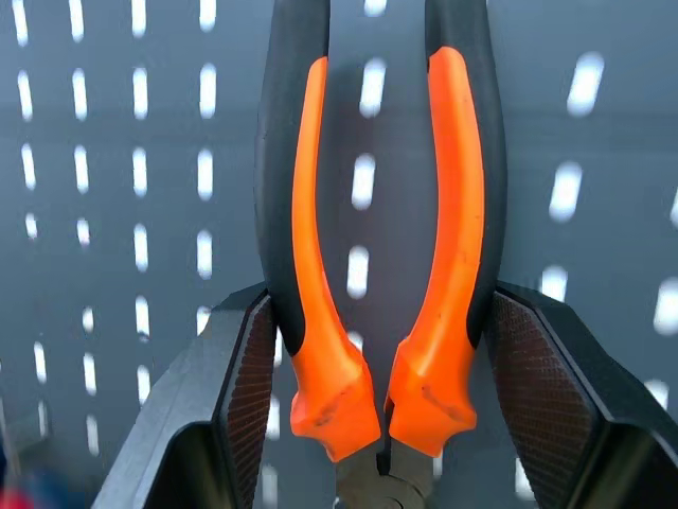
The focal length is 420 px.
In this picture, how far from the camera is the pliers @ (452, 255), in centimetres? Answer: approximately 8.4 centimetres
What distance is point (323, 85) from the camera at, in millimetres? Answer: approximately 82 millimetres
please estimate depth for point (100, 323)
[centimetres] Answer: approximately 13.7 centimetres
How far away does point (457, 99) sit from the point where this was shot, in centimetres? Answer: approximately 8.1 centimetres
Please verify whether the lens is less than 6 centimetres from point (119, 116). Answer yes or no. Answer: no
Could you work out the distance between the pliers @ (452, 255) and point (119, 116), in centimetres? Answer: approximately 10.7 centimetres
